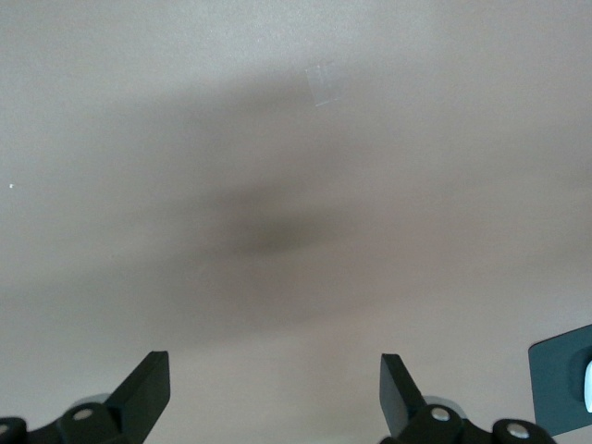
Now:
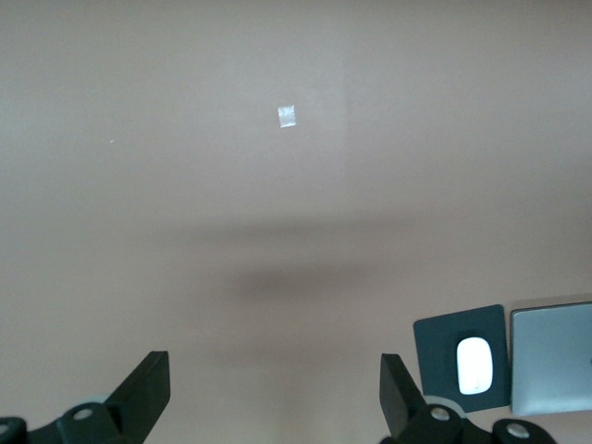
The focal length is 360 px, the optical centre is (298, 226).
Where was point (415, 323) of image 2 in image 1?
[532, 346]
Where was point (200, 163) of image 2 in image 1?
[182, 195]
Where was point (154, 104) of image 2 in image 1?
[66, 107]
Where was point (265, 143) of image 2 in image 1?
[291, 141]
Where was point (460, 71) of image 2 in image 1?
out of view
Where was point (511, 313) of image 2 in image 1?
out of view
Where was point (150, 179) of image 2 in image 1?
[104, 237]
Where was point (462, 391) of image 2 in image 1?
[589, 410]
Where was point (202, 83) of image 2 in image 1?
[148, 47]
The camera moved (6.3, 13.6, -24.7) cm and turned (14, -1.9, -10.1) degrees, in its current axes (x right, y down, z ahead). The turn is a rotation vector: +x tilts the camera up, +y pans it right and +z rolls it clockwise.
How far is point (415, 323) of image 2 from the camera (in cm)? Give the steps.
Match in image 1: (532, 346)
Lens distortion: small
With the camera's turn undone = (532, 346) rotated by (-14, 1.9, 10.1) degrees = (547, 509)
Shift in y = 509 - 323 = 186 px
Pixels from centre = 509 - 226 = 283 px
Depth = (focal length * move down - pixels from centre * move ahead) / shift = (360 * 13.6 - 283 * (-24.7)) / 186 = (4896 - (-6990.1)) / 186 = 11886.1 / 186 = 63.9 cm
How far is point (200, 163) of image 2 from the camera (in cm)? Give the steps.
Match in image 1: (182, 195)
Lens distortion: small
With the camera's turn undone = (182, 195) rotated by (-14, 1.9, 10.1) degrees = (194, 264)
Shift in y = 264 - 163 = 101 px
Pixels from centre = 264 - 226 = 38 px
Depth = (focal length * move down - pixels from centre * move ahead) / shift = (360 * 13.6 - 38 * (-24.7)) / 101 = (4896 - (-938.6)) / 101 = 5834.6 / 101 = 57.8 cm
